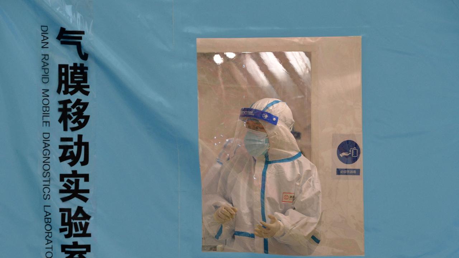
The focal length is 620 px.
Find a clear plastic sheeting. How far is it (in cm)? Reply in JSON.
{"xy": [281, 145], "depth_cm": 289.3}
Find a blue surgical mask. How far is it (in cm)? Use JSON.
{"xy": [256, 143], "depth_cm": 289.0}
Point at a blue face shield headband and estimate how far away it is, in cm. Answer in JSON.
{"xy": [258, 115], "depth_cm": 286.5}
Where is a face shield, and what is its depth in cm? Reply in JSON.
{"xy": [255, 130], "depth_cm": 289.9}
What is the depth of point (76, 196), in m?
2.915
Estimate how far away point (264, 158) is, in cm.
293.5
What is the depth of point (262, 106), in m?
2.883
